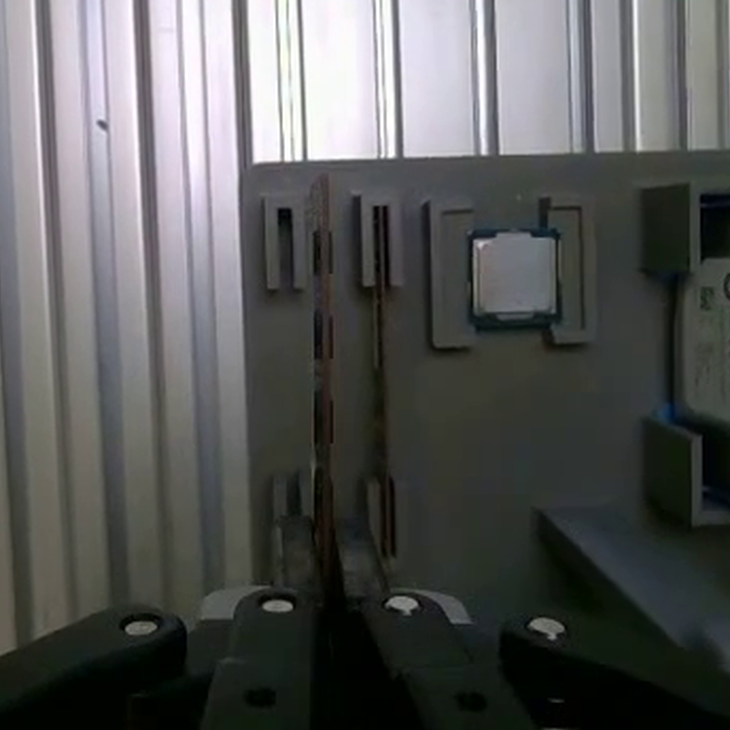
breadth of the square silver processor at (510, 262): 3.3 cm
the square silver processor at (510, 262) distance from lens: 32.4 cm
